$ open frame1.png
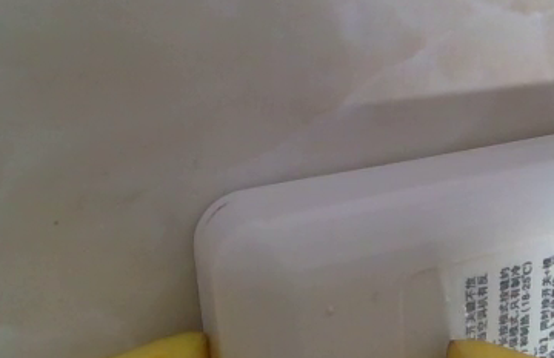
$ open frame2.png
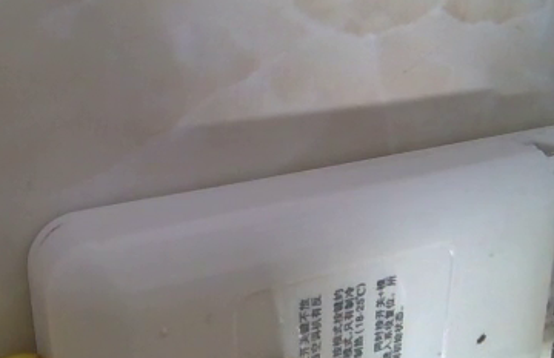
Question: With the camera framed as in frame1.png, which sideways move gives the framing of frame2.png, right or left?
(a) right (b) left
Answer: a

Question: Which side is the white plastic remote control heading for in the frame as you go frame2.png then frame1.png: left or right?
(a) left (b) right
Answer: b

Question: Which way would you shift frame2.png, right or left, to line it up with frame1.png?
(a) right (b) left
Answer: a

